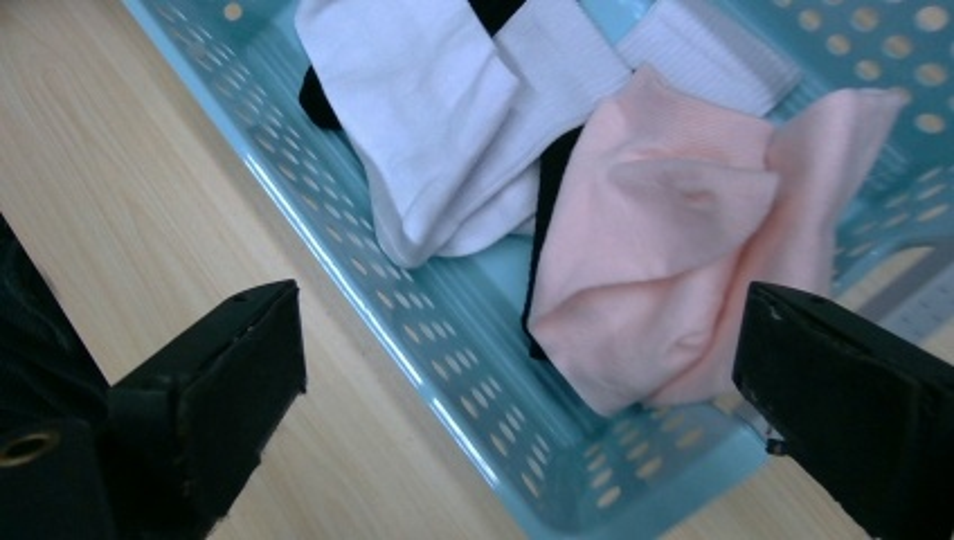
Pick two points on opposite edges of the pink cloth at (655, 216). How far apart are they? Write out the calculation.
True span ≈ 9.2 cm
Edge pixels: (564, 180), (826, 284)
Span in pixels = √((826 − 564)² + (284 − 180)²) = 282 px
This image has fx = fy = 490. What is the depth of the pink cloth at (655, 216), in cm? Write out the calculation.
Distance from the camera = focal length × true span / span in pixels = 490 × 9.2 / 282 = 16.0 cm
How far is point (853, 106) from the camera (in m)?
0.149
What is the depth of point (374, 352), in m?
0.237
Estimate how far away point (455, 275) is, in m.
0.231
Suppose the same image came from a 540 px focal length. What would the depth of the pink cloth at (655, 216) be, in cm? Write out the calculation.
Distance from the camera = focal length × true span / span in pixels = 540 × 9.2 / 282 = 17.6 cm
